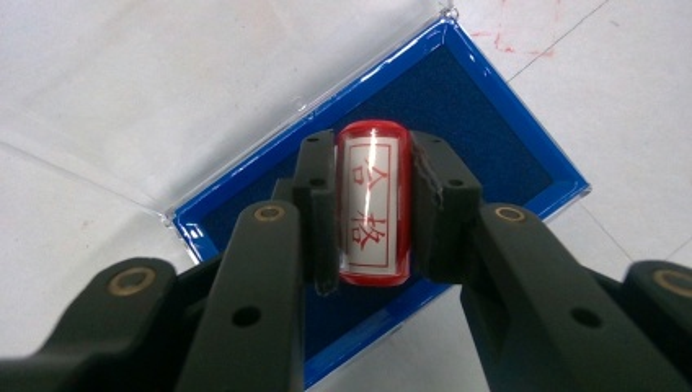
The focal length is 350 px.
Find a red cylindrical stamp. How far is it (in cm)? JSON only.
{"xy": [372, 144], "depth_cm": 10.3}
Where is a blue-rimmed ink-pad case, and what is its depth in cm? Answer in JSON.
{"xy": [433, 87], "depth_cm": 13.4}
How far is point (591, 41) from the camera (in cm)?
14.4
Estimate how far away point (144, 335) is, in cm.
5.2
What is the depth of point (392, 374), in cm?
14.1
